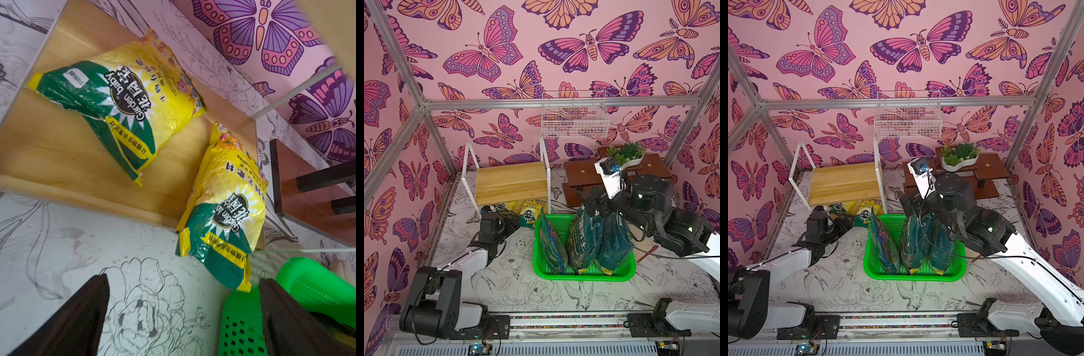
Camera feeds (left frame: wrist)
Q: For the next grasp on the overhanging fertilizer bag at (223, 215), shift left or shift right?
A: right
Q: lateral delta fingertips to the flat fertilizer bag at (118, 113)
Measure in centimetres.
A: left 5.6 cm
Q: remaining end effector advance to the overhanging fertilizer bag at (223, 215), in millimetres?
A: about 83 mm
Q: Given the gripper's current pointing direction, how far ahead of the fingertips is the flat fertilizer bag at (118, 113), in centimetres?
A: about 11.0 cm
